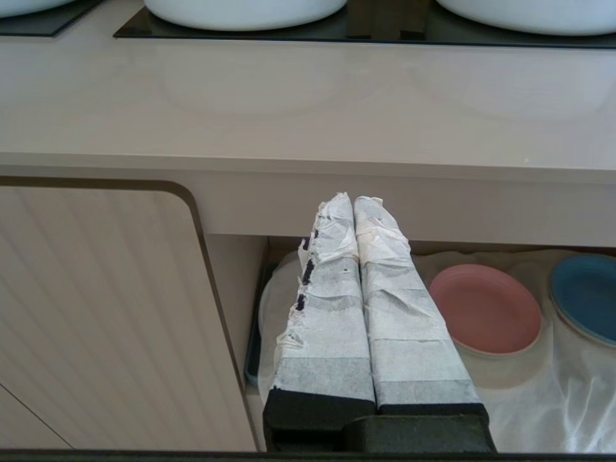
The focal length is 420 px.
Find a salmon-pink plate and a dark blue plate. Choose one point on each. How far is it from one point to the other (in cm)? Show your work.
Salmon-pink plate: at (486, 310), depth ≈ 74.6 cm
Dark blue plate: at (609, 300), depth ≈ 74.7 cm
Gap across the image ≈ 22.4 cm
Depth gap = 74.7 - 74.6 = 0.1 cm
Straight-line distance = √(gap across the image² + depth gap²) = √(22.4² + 0.1²) = 22.4 cm
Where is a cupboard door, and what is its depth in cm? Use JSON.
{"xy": [54, 314], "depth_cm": 53.3}
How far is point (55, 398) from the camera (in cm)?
71.2
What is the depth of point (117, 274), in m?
0.470
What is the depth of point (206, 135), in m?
0.385
